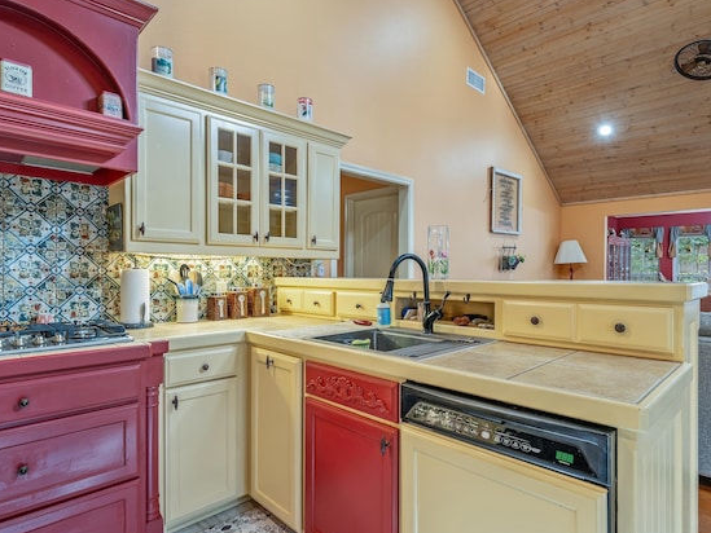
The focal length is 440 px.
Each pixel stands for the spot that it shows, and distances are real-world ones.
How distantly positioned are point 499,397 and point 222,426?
1.43m

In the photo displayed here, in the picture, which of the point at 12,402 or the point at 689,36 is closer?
the point at 12,402

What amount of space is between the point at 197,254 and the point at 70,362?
3.02ft

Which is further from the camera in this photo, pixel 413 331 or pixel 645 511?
pixel 413 331

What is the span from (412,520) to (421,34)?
172 inches

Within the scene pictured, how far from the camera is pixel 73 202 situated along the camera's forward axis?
220 centimetres

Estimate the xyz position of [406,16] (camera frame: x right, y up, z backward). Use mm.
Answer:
(486, 2420, -4238)

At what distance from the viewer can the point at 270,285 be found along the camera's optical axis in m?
3.09

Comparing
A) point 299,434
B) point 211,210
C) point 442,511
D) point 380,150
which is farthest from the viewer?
point 380,150

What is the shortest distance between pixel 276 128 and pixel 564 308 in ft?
6.18

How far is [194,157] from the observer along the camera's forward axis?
90.3 inches

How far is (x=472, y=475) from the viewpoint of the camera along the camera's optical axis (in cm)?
127

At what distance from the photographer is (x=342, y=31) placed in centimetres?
365

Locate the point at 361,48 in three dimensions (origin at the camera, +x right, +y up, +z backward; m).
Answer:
(0.05, 1.90, -3.81)

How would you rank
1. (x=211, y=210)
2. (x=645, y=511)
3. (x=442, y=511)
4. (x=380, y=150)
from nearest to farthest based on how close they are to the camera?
(x=645, y=511), (x=442, y=511), (x=211, y=210), (x=380, y=150)

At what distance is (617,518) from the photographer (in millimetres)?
1027

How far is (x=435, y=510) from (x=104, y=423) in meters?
1.25

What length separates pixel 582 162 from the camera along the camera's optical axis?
613cm

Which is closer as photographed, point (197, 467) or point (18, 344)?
point (18, 344)

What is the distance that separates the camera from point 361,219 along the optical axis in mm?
4678

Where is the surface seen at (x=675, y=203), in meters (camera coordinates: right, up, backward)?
(4.32, 0.85, -5.97)

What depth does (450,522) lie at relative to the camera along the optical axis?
1.34 meters

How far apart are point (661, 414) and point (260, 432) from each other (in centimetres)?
164
